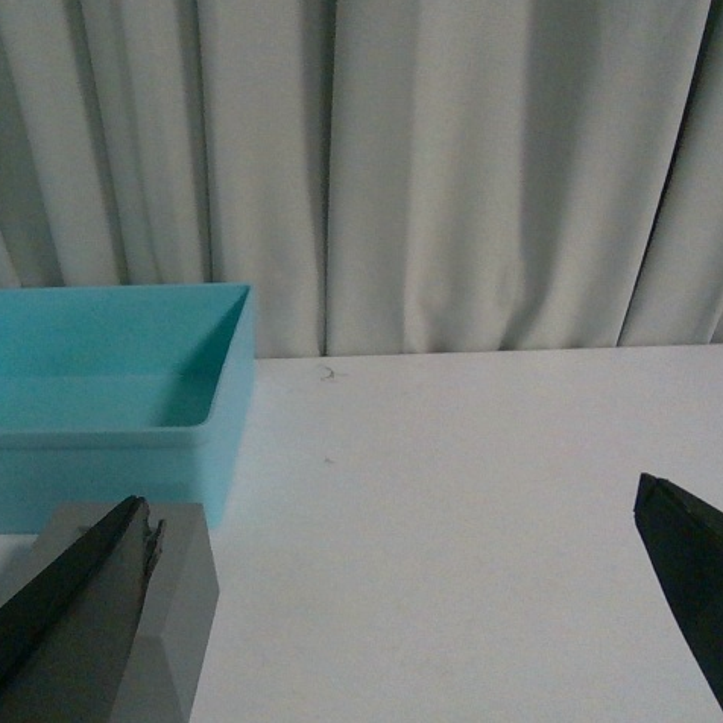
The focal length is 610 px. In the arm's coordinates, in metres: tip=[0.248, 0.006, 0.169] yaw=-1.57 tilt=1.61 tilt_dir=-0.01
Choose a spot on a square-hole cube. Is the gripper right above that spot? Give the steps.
Square-hole cube: at (176, 617)
Where the gripper would land: below the image
Gap right in the image ≈ -0.086 m
Gap up in the image ≈ 0.134 m
Image right, in the arm's axes = (cos(yaw), sin(yaw)) = (cos(-1.57), sin(-1.57)) = (0.001, -1.000)
Image up, in the arm's axes = (-sin(yaw), cos(yaw)) = (1.000, 0.001)
Move = gap right * image right + gap up * image up = -0.086 * (0.001, -1.000) + 0.134 * (1.000, 0.001) = (0.134, 0.086) m
New position = tip + move = (0.248, 0.006) + (0.134, 0.086) = (0.382, 0.092) m
Length of the move = sqrt(0.134^2 + 0.086^2) = 0.159 m
Lined up (within 0.02 m)? 0.159 >= 0.02, so no
